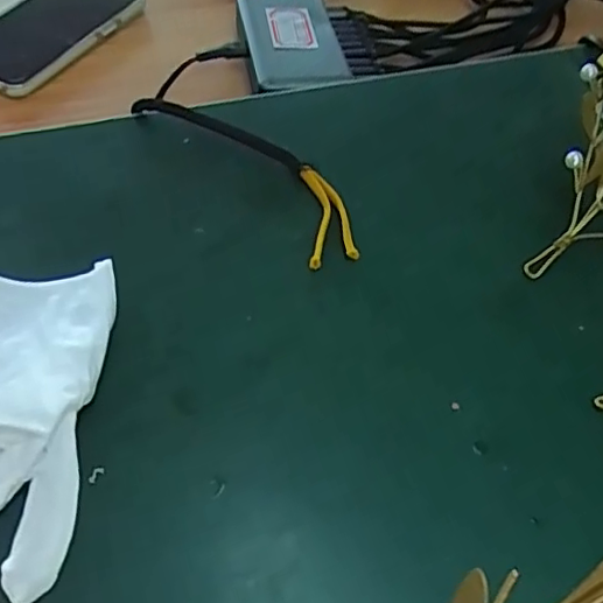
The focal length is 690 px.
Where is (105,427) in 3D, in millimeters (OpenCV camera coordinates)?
(-90, 58, 318)

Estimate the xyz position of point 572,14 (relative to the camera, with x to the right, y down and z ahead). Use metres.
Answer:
(0.255, -0.270, 0.653)

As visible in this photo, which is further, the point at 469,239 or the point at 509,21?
the point at 509,21

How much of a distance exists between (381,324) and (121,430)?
5.74 inches

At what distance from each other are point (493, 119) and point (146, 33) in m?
0.298

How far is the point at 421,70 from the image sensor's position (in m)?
0.514

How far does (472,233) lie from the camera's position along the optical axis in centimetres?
42.2

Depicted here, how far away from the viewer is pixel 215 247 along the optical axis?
0.398 metres

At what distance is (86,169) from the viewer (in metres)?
0.416

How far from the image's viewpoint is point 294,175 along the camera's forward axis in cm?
42.9

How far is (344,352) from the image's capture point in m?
0.363

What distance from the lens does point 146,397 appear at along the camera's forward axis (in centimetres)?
33.2

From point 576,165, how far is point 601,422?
15.9 cm

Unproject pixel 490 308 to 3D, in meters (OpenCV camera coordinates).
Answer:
(0.106, 0.004, 0.391)

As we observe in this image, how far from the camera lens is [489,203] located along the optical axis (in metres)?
0.436

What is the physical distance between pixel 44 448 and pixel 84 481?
0.075ft

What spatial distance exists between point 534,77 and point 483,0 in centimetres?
15.0

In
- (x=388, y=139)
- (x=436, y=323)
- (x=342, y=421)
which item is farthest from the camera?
(x=388, y=139)

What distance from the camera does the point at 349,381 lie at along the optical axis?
0.354 meters

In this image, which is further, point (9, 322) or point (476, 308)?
point (476, 308)

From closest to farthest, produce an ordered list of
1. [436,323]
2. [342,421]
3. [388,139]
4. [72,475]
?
[72,475]
[342,421]
[436,323]
[388,139]

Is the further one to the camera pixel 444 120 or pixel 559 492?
pixel 444 120

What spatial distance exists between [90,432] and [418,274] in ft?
0.658
